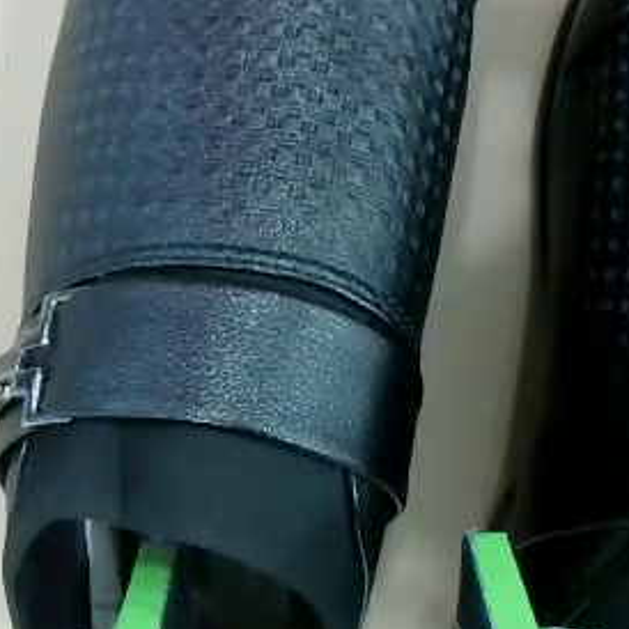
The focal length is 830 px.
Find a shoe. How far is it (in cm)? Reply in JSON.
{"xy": [210, 384], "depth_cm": 11.9}
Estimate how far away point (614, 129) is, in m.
0.159
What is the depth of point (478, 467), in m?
0.225
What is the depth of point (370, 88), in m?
0.135
